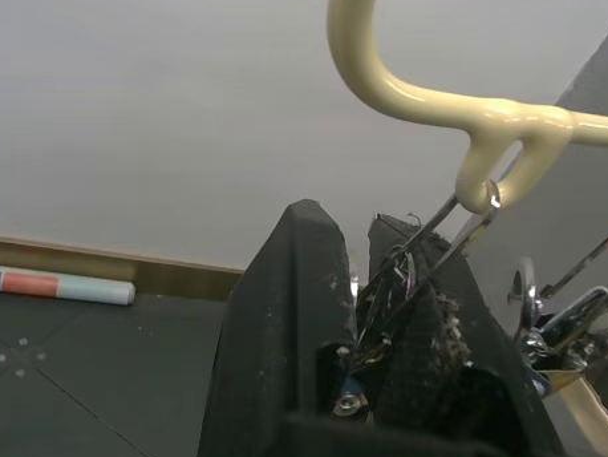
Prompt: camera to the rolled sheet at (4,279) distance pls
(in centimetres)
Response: 92.8 cm or so.

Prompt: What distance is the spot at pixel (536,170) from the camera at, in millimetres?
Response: Roughly 87 mm from the viewpoint.

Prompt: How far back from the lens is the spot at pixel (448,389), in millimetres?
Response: Depth: 68 mm.

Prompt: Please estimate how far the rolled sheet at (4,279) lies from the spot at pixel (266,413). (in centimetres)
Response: About 101.3 cm.

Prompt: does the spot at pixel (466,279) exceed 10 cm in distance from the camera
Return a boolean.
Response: False

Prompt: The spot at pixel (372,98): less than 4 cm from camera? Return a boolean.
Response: False

